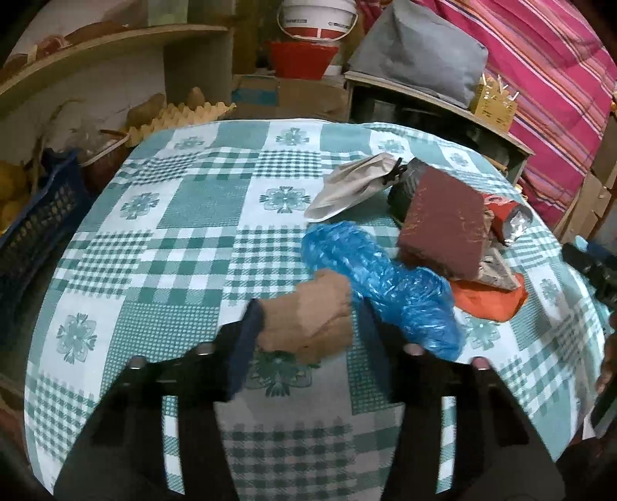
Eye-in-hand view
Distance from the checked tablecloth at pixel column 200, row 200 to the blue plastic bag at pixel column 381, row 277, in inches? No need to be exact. 7 inches
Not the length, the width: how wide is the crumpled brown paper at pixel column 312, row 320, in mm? 42 millimetres
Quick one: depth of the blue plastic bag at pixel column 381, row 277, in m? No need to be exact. 0.14 metres
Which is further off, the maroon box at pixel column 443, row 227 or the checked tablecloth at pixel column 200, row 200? the checked tablecloth
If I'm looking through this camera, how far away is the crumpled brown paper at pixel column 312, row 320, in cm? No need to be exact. 11 centimetres
